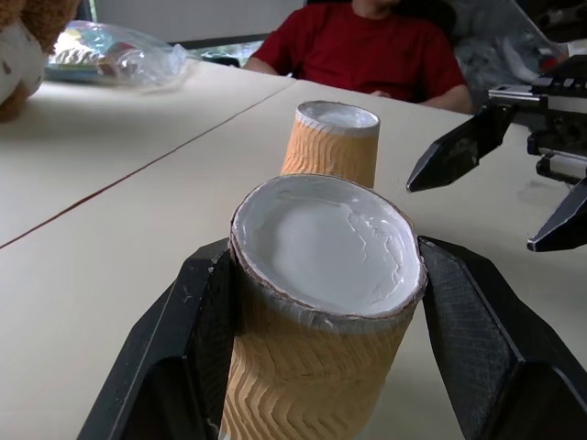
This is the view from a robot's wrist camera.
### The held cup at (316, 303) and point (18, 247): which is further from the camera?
point (18, 247)

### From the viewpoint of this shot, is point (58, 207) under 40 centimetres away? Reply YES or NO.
YES

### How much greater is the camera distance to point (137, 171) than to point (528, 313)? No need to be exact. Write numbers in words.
twenty-four centimetres

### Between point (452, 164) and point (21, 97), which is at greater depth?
point (21, 97)

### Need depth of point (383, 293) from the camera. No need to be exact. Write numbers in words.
eight centimetres

